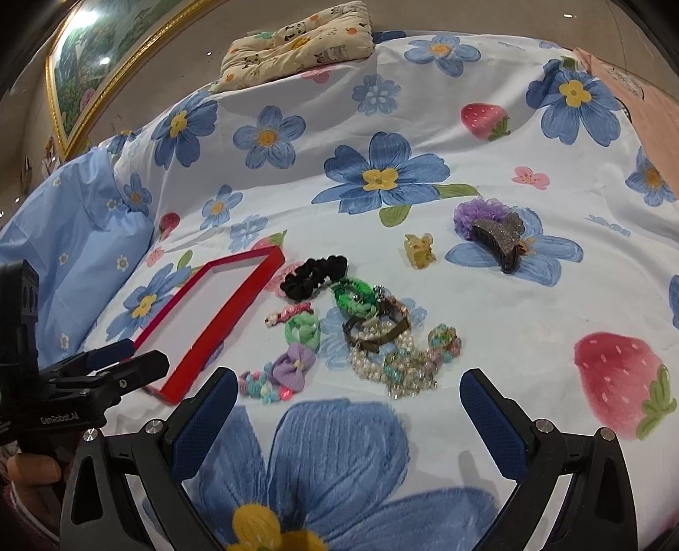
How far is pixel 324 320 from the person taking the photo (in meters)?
0.284

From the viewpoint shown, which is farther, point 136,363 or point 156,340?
point 156,340

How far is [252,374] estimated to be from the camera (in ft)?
0.792

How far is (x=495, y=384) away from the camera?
0.512 ft

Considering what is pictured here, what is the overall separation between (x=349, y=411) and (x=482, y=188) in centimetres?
42.8

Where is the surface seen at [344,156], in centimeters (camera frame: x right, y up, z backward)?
(1.0, 27.3, -56.9)

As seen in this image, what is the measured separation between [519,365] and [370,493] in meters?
0.142

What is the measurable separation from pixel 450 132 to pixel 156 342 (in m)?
0.717

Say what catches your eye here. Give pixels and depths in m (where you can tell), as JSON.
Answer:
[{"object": "pearl beads", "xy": [377, 355], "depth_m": 0.228}, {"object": "patterned pillow", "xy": [299, 38]}]

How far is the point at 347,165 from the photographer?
57.5 cm

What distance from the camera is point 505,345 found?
0.182m

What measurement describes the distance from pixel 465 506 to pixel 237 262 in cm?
49.4

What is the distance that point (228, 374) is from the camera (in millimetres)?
98

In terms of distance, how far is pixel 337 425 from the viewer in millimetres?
157

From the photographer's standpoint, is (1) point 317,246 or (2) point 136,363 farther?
(1) point 317,246

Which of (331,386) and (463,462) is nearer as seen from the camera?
(463,462)

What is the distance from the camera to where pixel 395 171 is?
0.526 metres

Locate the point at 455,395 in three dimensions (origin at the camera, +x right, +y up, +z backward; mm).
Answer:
(80, -82, -158)
